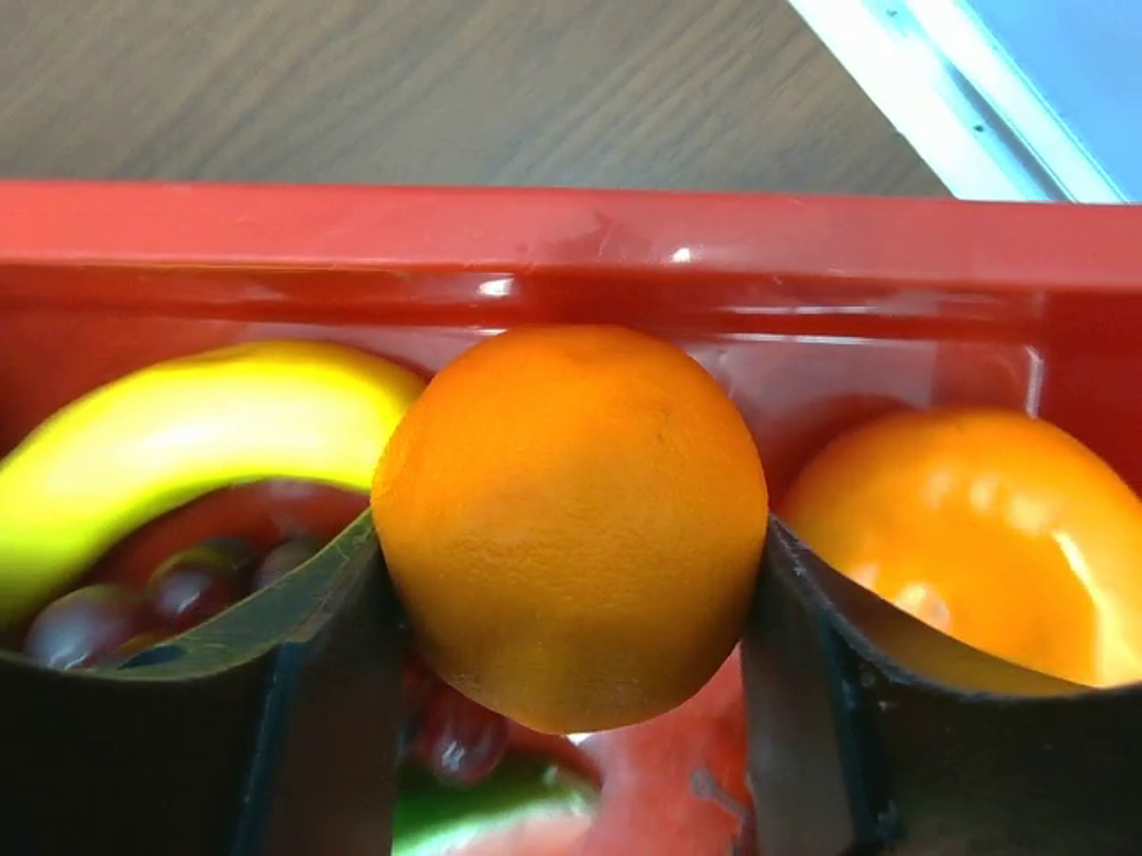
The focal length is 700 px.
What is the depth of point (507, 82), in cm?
18.4
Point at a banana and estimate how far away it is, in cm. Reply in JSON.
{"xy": [191, 427], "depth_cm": 16.0}
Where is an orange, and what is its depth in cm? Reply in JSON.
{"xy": [573, 500], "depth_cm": 10.2}
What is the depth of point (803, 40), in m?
0.180
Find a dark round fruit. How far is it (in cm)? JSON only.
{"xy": [93, 619], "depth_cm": 13.9}
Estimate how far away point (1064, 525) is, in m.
0.128
